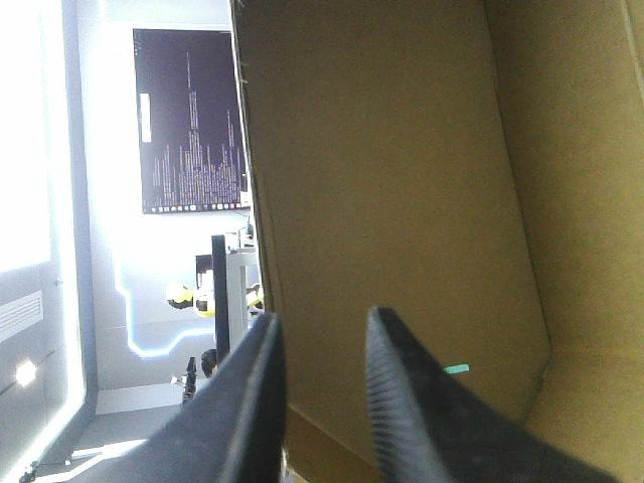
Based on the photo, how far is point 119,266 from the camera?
4.72m

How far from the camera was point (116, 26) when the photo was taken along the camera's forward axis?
4.20 m

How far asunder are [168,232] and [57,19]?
78.00 inches

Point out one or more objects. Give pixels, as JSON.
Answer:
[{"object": "board", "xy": [403, 181]}]

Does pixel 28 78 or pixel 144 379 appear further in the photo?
pixel 144 379

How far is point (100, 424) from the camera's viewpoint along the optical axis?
467.5 centimetres

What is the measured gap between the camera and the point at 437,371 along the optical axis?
8.7 cm

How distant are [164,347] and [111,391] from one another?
0.63 meters

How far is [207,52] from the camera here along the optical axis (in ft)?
14.70

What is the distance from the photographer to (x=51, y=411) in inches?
170.35

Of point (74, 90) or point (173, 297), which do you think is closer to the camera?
point (173, 297)

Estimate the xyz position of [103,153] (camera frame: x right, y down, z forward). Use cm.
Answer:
(-192.8, -56.9, 449.5)

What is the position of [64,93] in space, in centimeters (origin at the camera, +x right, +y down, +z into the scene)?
(-203.3, -99.5, 403.6)

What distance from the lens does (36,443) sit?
4092 mm

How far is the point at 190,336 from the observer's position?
16.242 ft

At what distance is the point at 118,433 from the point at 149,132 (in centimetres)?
273.6

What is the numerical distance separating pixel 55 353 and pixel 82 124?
2002 mm
